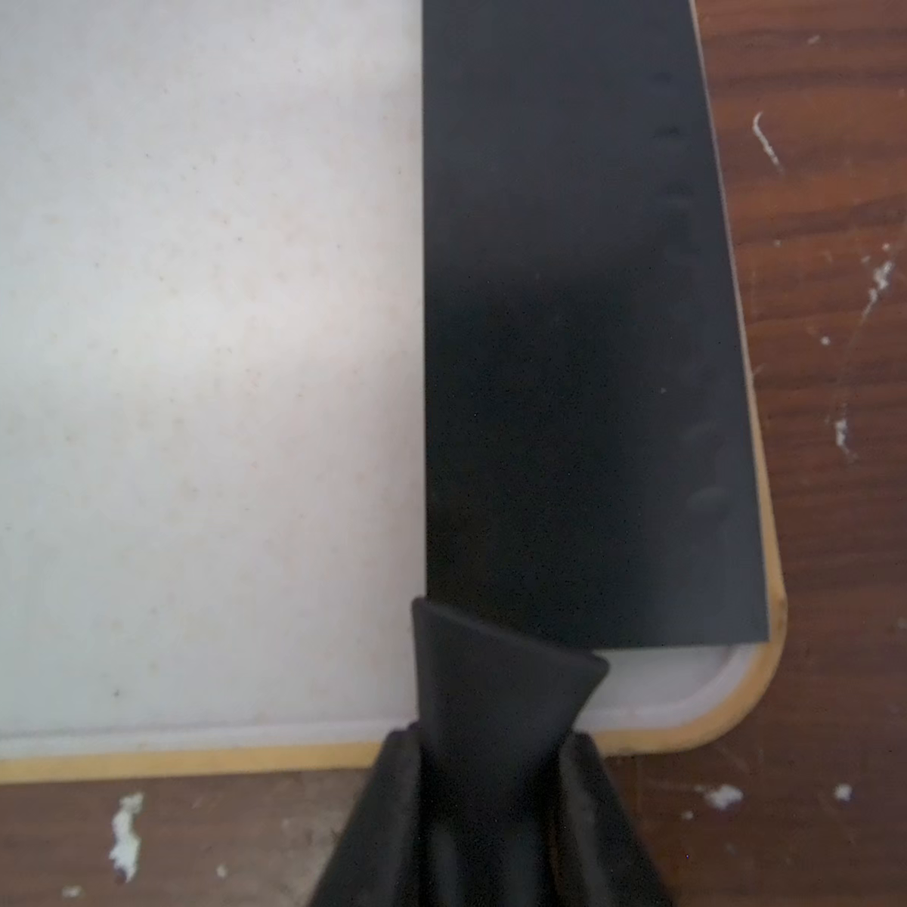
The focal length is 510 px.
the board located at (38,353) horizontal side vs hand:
Left.
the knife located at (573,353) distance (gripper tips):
7.5cm.
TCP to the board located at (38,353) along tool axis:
5.4cm.
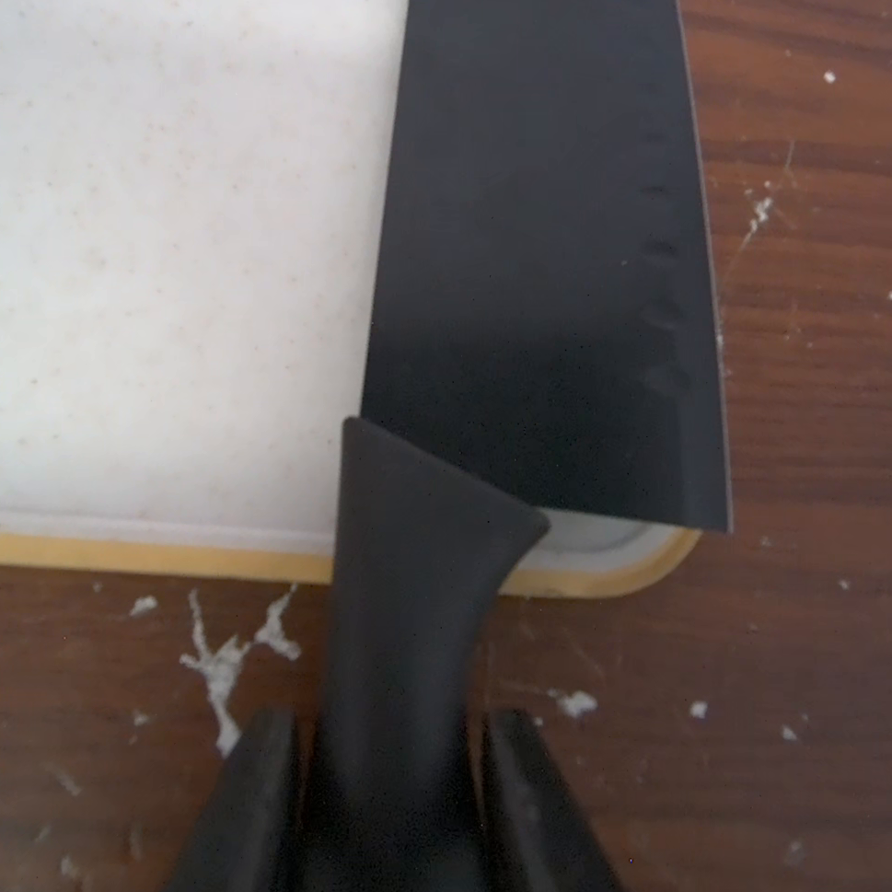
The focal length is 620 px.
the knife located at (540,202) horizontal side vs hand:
Right.
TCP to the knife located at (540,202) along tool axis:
6.9cm.
